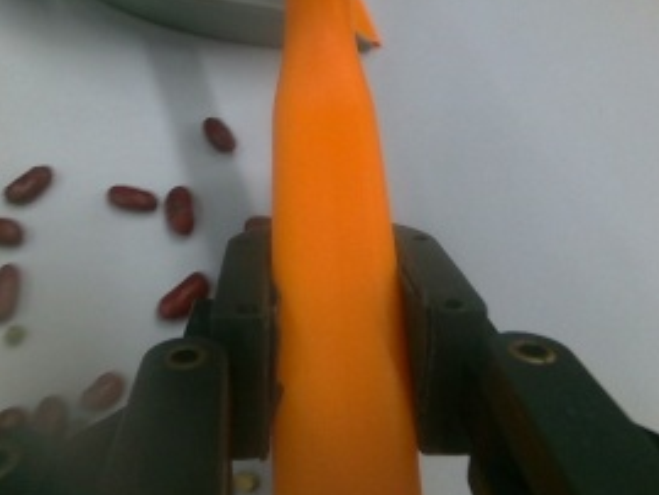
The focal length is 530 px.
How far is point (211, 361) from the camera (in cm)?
7.0
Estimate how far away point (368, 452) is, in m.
0.074
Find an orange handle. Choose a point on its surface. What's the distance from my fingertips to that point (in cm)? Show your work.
Where the fingertips would meet: pixel (322, 280), depth ≈ 11.2 cm
Orange handle: pixel (344, 430), depth ≈ 7.6 cm
Ahead = object depth - fingertip depth = 7.6 - 11.2 = -3.6 cm
Right of the fingertips ≈ 0.0 cm
Down from the fingertips ≈ 1.9 cm
Total distance = √(ahead² + right² + down²) = √((-3.6)² + 0.0² + 1.9²) = 4.1 cm
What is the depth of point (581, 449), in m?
0.052
